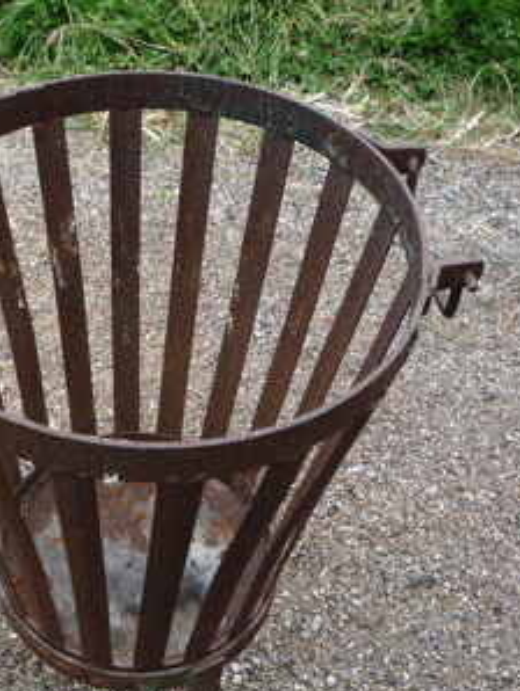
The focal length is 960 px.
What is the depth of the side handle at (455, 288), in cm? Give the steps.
Endpoints: (451, 262), (451, 318)
Real span ~ 4.7 cm
Span in pixels = 318 - 262 = 56 px
Depth = focal length * real span / span in pixels = 960 * 4.7 / 56 = 80.6 cm
